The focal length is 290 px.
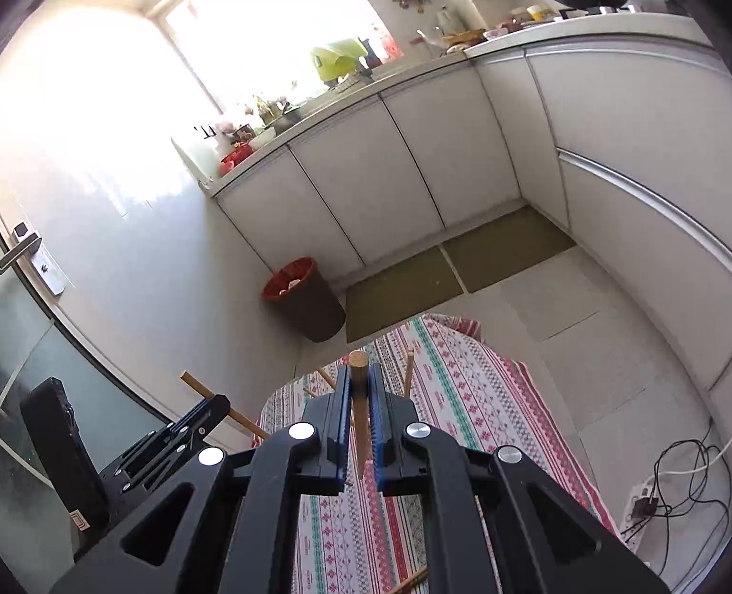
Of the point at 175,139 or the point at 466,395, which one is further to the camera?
the point at 175,139

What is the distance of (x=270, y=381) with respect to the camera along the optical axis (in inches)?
39.25

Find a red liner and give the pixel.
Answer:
(301, 269)

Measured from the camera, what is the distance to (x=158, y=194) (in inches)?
30.53

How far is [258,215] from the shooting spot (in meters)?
1.172

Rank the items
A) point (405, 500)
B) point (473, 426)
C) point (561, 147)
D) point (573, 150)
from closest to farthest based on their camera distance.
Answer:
point (405, 500) → point (473, 426) → point (573, 150) → point (561, 147)

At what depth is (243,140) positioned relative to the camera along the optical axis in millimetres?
1400

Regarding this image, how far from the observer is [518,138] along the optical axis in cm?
87.8

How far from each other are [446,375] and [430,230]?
87.2 cm

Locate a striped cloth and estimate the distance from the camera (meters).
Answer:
(460, 393), 0.492 meters

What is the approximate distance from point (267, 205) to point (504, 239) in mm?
1017

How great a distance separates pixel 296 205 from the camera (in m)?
1.156

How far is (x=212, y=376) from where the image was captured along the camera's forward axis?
75.0 centimetres

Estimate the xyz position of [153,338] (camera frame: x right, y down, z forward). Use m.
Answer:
(-0.542, 0.104, 0.599)

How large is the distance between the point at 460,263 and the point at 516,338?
463 millimetres

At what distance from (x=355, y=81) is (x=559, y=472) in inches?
64.55

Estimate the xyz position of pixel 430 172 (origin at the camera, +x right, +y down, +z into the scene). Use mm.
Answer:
(265, -508, 1100)

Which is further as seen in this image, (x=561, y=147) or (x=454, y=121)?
(x=454, y=121)

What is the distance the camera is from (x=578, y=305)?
2.429ft
